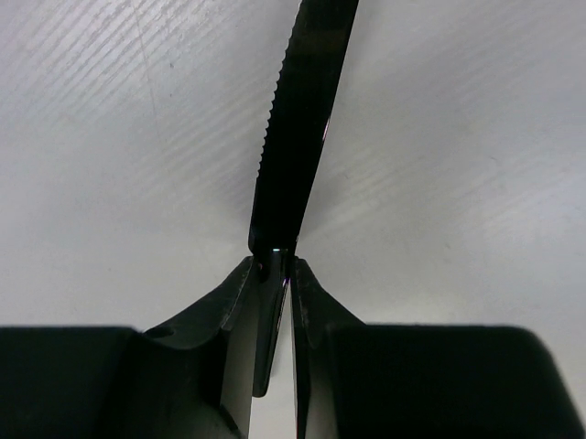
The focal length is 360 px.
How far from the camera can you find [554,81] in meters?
0.119

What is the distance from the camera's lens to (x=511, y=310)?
6.83 inches

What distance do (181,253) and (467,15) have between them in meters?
0.136

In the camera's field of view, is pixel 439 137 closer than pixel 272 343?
Yes

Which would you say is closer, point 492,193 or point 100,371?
point 100,371

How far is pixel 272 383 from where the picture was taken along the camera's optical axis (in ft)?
0.659

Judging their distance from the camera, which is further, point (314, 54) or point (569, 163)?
point (569, 163)

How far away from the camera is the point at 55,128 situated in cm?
12.8

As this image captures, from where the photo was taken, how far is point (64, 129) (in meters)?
0.128

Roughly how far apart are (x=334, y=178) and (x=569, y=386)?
0.633ft

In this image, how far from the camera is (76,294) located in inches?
6.61

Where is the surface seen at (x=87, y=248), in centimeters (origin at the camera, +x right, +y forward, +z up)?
(-8.8, 15.4, -1.0)

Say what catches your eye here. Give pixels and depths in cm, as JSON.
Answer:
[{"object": "white table", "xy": [110, 137], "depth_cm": 12.9}, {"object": "black knife", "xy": [298, 119], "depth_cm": 11.2}]

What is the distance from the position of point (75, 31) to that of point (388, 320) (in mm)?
172

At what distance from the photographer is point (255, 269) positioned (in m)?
0.131

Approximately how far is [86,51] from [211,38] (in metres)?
0.041

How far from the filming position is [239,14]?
4.31 inches

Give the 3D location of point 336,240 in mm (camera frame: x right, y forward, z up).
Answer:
(20, 152, -6)
